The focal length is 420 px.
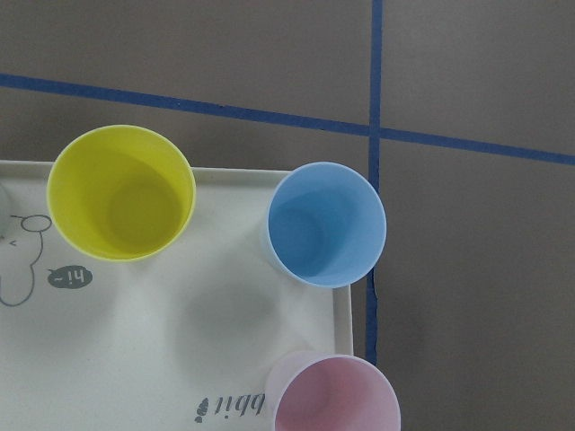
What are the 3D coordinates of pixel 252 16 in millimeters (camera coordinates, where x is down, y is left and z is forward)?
(-171, 31, 354)

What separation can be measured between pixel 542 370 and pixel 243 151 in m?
0.320

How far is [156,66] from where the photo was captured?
0.329m

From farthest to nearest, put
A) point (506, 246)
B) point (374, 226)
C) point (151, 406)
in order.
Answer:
point (506, 246), point (151, 406), point (374, 226)

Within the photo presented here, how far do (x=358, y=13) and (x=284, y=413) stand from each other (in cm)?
34.2

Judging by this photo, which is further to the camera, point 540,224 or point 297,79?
point 540,224

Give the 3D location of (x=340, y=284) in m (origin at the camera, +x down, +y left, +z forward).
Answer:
(0.040, -0.032, 0.249)

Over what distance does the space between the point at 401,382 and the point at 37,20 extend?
0.398 meters

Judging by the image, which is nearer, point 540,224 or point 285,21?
point 285,21

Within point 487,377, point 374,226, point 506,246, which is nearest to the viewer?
point 374,226

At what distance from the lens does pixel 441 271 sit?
35.7 cm

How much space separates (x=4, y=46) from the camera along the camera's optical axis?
0.305 metres

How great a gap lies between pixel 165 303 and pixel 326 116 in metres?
0.199

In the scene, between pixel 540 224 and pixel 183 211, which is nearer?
pixel 183 211

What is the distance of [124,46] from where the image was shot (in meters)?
0.326

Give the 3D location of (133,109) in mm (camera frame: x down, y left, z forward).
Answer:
(-83, 118, 320)

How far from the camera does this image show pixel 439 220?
364 millimetres

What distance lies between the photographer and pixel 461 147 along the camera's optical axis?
1.250ft

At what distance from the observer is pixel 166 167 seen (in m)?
0.273

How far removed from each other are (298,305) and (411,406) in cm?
12.2

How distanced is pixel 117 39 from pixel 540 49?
0.401 metres

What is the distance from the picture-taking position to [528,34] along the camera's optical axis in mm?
420

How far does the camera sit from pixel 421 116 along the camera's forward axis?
376 millimetres
